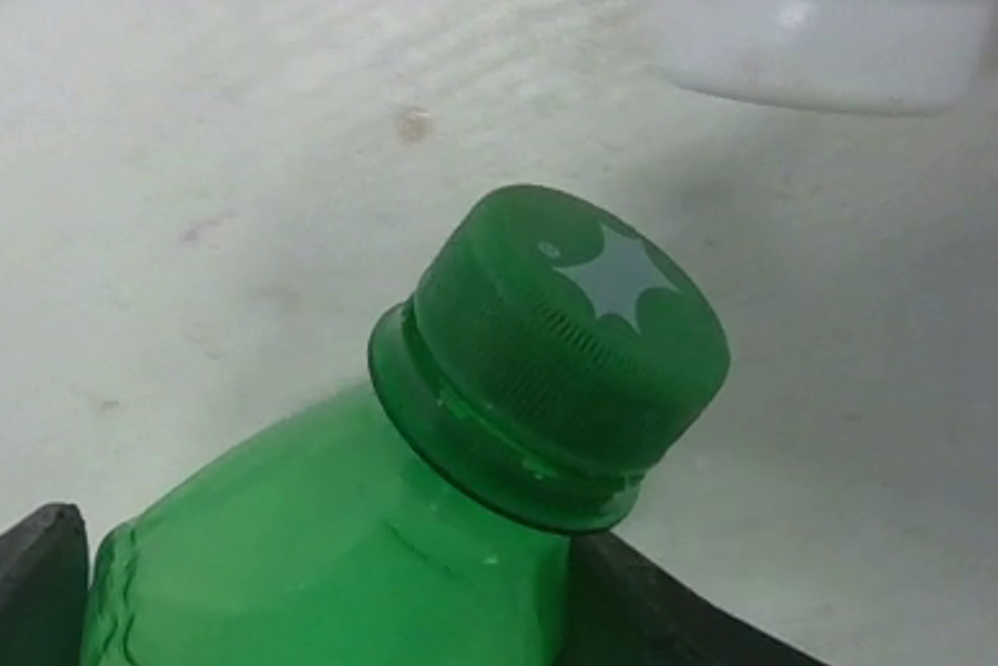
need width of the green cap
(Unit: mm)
Approx. 32 millimetres

